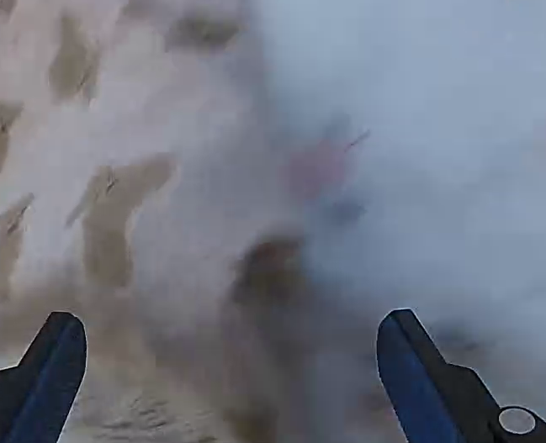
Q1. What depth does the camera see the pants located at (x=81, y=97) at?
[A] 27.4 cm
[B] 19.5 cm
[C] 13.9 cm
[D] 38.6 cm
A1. [B]

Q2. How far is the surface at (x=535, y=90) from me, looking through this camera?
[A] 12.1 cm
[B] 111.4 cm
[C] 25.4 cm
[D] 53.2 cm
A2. [A]

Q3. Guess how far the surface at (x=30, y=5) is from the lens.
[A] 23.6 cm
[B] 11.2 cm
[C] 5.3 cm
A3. [A]

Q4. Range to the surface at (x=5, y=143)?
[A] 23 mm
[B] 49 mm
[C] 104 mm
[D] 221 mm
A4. [D]

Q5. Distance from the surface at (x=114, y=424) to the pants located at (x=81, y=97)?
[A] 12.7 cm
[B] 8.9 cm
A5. [A]

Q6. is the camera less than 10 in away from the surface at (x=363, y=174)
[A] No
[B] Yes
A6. [B]

